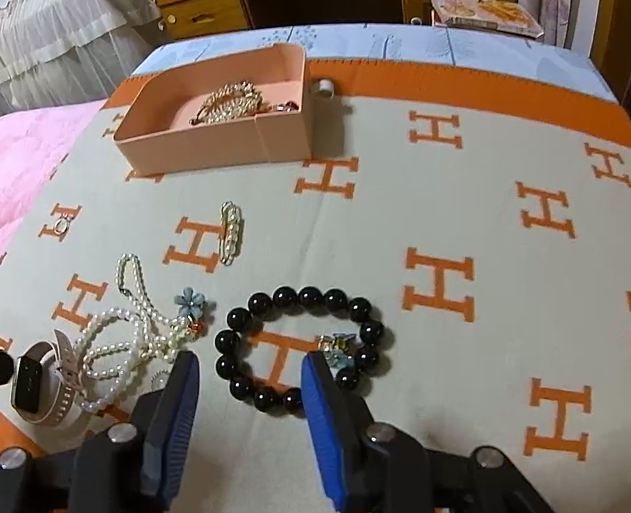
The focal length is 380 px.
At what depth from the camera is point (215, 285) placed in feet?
0.808

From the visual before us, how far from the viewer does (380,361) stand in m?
0.205

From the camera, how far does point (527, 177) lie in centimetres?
26.1

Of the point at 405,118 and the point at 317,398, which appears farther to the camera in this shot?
the point at 405,118

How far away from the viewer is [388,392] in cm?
19.5

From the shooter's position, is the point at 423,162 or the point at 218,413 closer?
the point at 218,413

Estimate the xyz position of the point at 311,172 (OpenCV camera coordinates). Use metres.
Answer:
(-0.002, -0.066, 0.291)

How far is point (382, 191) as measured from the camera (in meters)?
0.271

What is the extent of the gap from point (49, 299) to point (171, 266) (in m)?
0.125

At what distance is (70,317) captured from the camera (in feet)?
0.811

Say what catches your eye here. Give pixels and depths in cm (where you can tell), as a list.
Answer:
- pink tray (223, 143): 28.8 cm
- black bead bracelet (296, 351)
- clip (229, 232): 26.7 cm
- watch (40, 384): 21.4 cm
- blanket (492, 186): 26.1 cm
- ring (60, 225)

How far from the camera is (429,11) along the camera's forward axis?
0.882 meters

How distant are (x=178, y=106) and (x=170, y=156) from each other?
0.119 m

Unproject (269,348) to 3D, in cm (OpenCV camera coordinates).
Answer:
(-2.7, 5.5, 21.7)

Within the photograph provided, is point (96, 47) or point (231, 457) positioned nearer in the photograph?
point (231, 457)

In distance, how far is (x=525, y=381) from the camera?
184 mm

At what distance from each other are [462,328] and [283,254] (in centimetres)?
12.7

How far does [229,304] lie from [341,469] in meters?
0.177
